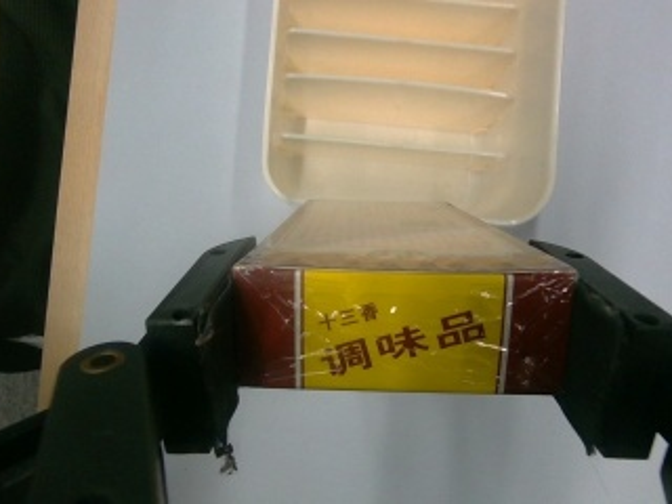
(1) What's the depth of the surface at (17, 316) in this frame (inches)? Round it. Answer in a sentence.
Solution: From the viewpoint of this photo, the surface at (17, 316) is 14 in away.
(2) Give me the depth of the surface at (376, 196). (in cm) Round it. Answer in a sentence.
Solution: The distance between the lens and the surface at (376, 196) is 30 cm.
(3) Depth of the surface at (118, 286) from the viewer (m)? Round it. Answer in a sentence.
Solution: From the lens, the surface at (118, 286) is about 0.30 m away.
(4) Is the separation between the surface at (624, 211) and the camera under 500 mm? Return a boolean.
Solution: True
